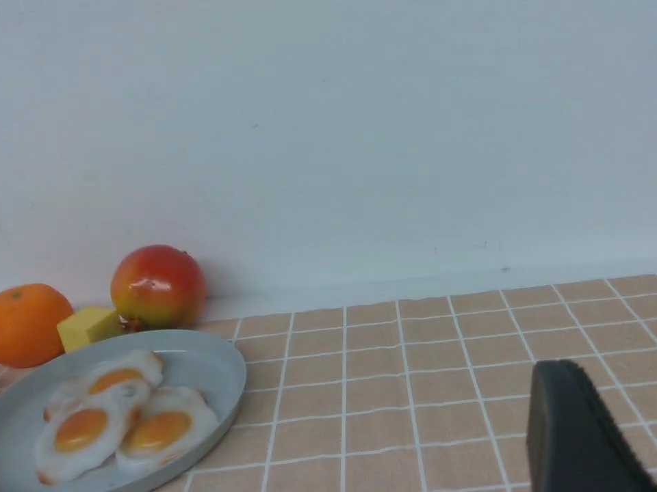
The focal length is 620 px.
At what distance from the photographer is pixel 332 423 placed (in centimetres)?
42.7

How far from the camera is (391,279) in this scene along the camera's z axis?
616 millimetres

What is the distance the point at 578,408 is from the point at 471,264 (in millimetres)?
524

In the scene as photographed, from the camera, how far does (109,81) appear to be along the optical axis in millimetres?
546

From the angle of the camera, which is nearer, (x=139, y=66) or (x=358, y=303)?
(x=139, y=66)

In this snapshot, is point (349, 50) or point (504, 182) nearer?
point (349, 50)

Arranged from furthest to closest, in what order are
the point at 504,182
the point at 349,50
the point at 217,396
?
the point at 504,182 → the point at 349,50 → the point at 217,396

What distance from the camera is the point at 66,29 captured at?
0.530m

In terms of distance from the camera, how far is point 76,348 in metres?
0.539

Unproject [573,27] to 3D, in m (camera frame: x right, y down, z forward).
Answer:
(0.204, -0.182, 0.509)

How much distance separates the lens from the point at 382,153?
22.20 inches

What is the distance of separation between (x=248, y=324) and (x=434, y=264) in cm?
18.8

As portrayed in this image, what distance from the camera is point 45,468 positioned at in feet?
1.379

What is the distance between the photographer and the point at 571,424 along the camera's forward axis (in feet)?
0.284

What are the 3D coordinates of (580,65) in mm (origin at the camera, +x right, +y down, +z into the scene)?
(216, -155, 521)

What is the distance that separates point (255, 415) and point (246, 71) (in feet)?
0.936

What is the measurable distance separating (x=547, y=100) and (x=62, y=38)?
1.348 feet

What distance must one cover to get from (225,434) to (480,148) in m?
0.327

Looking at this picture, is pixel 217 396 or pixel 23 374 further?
pixel 23 374

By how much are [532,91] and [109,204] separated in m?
0.396

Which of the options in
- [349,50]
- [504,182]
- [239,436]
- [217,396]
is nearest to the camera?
[239,436]

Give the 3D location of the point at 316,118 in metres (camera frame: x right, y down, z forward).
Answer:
(-0.010, -0.113, 0.553)

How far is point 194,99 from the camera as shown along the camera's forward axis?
550 mm
